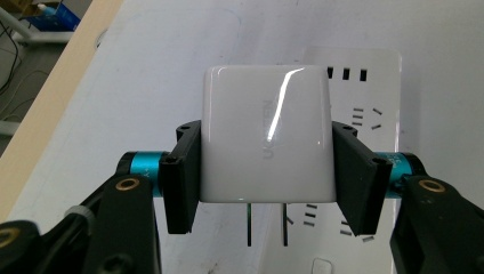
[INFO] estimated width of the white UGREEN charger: 2.0 in.
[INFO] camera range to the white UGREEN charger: 3.7 in.
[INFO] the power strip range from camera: 6.7 in.
